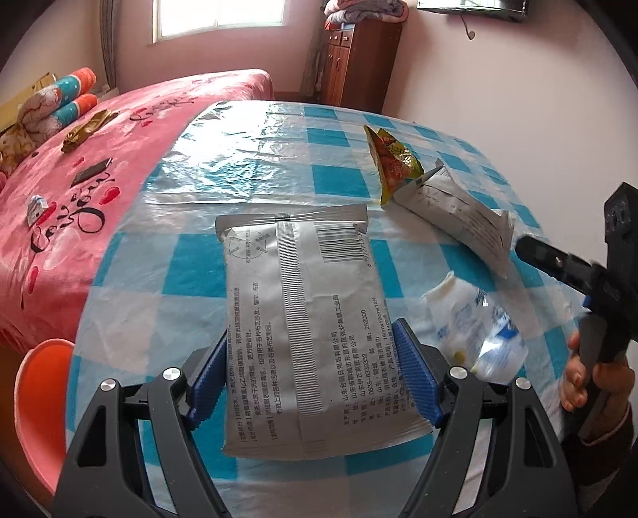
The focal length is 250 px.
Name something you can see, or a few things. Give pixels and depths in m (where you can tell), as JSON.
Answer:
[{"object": "pink bed cover", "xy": [79, 191]}, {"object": "grey printed packet", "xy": [303, 330], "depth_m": 0.100}, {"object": "table", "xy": [247, 167], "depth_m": 0.238}]

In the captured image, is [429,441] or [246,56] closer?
[429,441]

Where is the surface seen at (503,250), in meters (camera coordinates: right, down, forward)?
(0.192, -0.011, 0.196)

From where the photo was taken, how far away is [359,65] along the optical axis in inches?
45.86

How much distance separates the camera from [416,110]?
3.397ft

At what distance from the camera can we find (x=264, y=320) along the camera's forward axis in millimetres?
101

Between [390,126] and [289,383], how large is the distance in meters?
0.45

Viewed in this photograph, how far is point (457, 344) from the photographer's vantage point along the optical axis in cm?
13.1

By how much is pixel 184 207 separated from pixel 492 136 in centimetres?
91.3

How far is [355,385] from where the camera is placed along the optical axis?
90 millimetres

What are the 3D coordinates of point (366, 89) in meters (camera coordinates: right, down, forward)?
(0.340, -1.135, 1.313)

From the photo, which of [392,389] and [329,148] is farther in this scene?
[329,148]

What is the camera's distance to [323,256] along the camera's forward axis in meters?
0.12

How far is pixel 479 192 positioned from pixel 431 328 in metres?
0.27

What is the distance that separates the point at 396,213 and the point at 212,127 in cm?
27.9

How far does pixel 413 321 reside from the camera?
15.6 centimetres

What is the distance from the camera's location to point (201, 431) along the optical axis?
9.6cm

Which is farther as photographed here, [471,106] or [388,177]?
[471,106]
